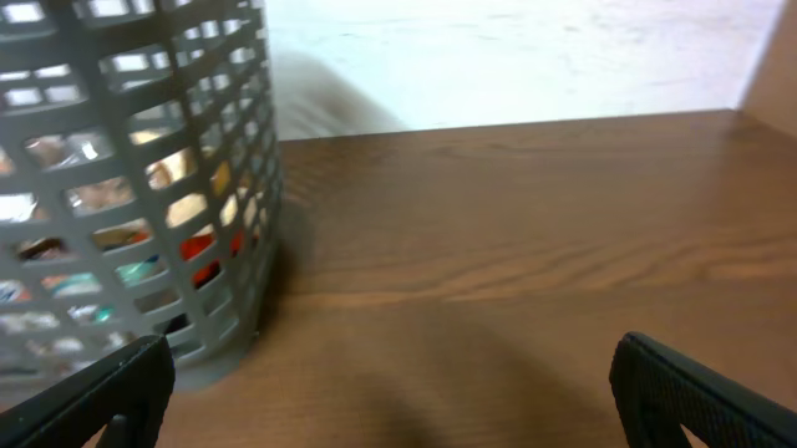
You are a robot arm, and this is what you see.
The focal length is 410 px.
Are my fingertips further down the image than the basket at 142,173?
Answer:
Yes.
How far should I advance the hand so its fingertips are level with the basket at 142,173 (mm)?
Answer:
The basket at 142,173 lies ahead of the gripper tips, along the gripper axis, by 91mm.
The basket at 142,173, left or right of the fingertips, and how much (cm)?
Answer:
I need to move sideways to line up with the basket at 142,173, and the move is 11cm left.
